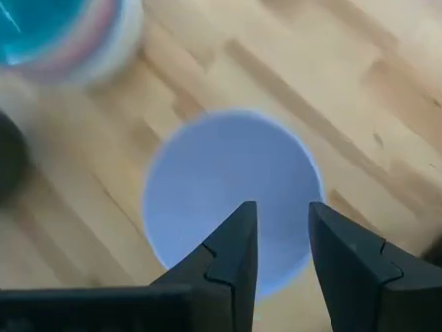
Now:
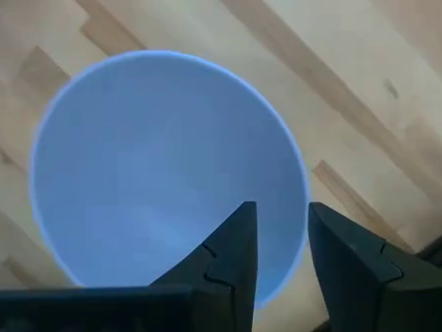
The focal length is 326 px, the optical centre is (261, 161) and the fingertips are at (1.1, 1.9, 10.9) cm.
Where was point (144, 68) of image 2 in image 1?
[218, 124]
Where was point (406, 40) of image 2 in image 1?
[385, 107]
